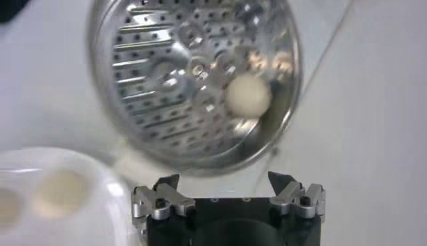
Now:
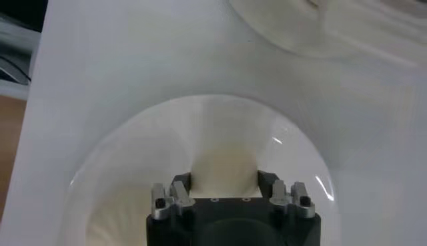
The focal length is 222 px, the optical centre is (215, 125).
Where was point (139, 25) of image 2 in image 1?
[43, 92]
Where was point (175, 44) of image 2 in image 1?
[64, 110]
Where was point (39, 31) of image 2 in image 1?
out of view
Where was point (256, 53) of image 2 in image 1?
[117, 131]
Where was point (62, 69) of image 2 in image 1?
out of view
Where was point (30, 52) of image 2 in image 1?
out of view
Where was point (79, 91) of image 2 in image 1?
out of view
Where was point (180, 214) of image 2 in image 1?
on the gripper
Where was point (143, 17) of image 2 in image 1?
[47, 88]
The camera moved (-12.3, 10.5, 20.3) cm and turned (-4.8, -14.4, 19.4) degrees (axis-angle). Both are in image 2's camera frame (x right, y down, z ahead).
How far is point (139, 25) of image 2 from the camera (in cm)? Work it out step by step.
Same point in image 1: (43, 92)
Lens distortion: small
Corrected for the turn = (43, 92) rotated by (4.8, 14.4, -19.4) degrees = (114, 122)
Parallax in y = 122 - 25 = 97 px
Pixels from centre = 122 - 125 = -3 px
Depth = (focal length * move down - pixels from centre * move ahead) / parallax = (222 * 10.5 - (-3) * 20.3) / 97 = (2331 - (-60.9)) / 97 = 2391.9 / 97 = 24.7 cm
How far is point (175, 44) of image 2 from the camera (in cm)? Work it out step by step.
Same point in image 1: (64, 110)
Lens distortion: small
Corrected for the turn = (64, 110) rotated by (4.8, 14.4, -19.4) degrees = (134, 131)
Parallax in y = 131 - 44 = 87 px
Pixels from centre = 131 - 125 = 6 px
Depth = (focal length * move down - pixels from centre * move ahead) / parallax = (222 * 10.5 - 6 * 20.3) / 87 = (2331 - 121.8) / 87 = 2209.2 / 87 = 25.4 cm
